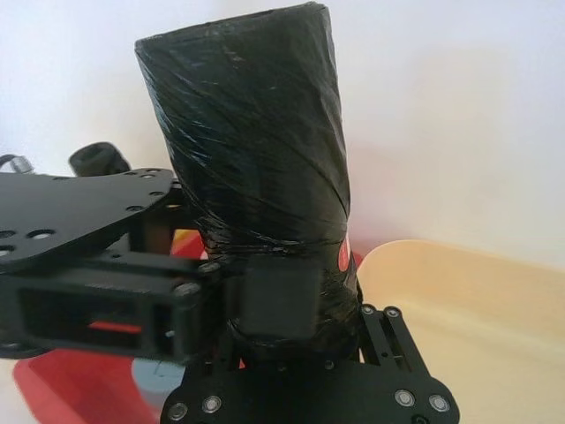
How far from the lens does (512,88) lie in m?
0.236

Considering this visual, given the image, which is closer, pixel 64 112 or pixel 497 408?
pixel 497 408

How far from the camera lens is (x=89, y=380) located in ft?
0.994

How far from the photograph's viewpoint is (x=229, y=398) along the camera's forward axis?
0.332ft

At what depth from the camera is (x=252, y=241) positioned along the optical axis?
104mm

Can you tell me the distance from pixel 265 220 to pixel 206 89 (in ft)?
0.128

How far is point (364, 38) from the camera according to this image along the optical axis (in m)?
0.265

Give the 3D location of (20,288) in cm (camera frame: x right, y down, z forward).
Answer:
(-5.5, 1.6, 7.3)

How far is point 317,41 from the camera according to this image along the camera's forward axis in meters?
0.091

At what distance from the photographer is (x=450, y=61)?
9.64 inches

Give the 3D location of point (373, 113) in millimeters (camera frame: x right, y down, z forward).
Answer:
(79, -83, 291)

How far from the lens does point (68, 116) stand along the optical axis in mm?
531

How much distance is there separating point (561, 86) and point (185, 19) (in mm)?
312

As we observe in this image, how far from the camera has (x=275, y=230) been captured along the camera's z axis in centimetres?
10.3

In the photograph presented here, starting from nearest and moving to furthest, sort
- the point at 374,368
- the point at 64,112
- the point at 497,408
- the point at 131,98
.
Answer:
the point at 374,368 < the point at 497,408 < the point at 131,98 < the point at 64,112

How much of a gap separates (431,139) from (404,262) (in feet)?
0.401

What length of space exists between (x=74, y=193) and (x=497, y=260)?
30.7 cm

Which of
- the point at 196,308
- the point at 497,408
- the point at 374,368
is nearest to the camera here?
the point at 196,308

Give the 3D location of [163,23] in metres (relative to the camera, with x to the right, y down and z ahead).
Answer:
(-0.117, -0.191, 0.348)

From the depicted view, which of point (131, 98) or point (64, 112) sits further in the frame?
point (64, 112)

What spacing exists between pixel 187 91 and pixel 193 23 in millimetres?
293

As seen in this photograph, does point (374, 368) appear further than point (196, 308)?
Yes

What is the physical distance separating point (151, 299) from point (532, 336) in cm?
35.1
